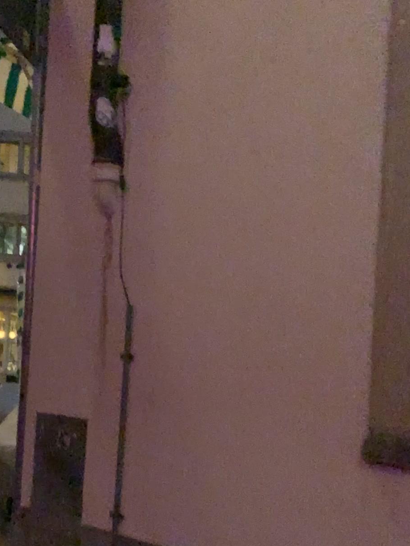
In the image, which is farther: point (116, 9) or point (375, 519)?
point (116, 9)

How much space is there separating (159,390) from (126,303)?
0.37 m

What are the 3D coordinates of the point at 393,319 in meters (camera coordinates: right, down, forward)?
(0.54, 0.14, 2.08)

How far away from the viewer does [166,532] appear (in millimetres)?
2461

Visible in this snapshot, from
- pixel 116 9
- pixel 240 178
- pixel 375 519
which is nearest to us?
pixel 375 519

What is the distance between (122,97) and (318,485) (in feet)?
5.33

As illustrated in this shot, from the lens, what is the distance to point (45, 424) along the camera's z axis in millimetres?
2885

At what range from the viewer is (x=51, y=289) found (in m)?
2.93

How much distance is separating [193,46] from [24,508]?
194 centimetres

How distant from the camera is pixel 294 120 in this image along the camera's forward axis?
237cm

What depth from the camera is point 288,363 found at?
7.48 ft

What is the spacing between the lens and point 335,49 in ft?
7.58

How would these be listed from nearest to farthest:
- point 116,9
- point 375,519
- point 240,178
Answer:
1. point 375,519
2. point 240,178
3. point 116,9

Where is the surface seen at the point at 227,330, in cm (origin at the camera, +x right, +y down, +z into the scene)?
(8, 19, 243)

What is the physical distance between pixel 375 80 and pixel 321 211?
16.4 inches

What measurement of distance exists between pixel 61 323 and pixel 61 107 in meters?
0.88

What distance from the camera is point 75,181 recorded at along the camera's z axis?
2.90 m

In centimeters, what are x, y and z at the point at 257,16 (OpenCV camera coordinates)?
(18, -86, 249)

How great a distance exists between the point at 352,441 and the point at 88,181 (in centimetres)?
144

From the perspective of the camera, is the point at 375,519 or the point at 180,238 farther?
the point at 180,238

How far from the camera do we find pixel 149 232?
2.67 m

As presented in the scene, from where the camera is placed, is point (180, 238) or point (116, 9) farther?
point (116, 9)

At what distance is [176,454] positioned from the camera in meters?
2.49
